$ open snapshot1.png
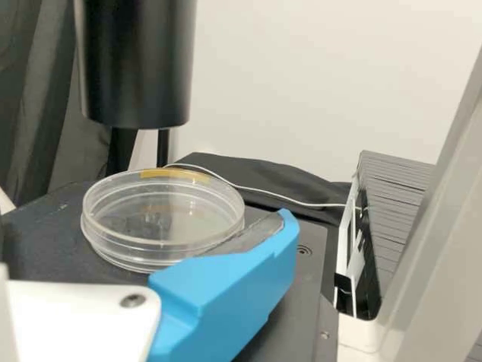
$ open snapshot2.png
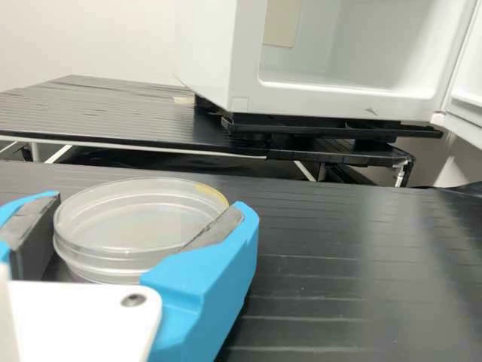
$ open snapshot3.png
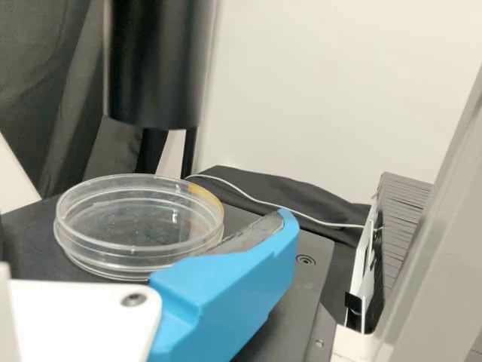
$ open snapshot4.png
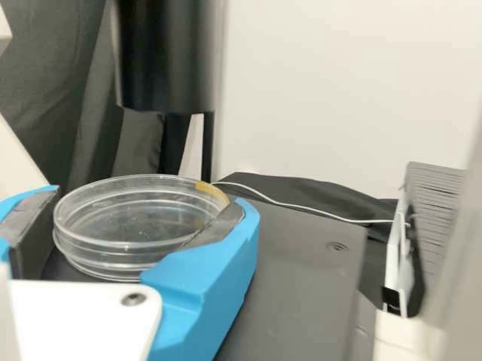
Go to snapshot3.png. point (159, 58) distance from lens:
5.2 inches
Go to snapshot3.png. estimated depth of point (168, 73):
5.3 inches
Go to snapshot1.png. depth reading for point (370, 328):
6.7 inches
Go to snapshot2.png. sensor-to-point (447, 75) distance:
16.2 inches
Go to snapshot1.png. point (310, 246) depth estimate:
7.8 inches
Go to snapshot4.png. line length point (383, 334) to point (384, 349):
0.3 inches
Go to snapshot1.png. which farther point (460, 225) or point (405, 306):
point (405, 306)
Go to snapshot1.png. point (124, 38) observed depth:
4.9 inches
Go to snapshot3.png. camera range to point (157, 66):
5.2 inches
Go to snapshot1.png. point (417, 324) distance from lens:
5.2 inches
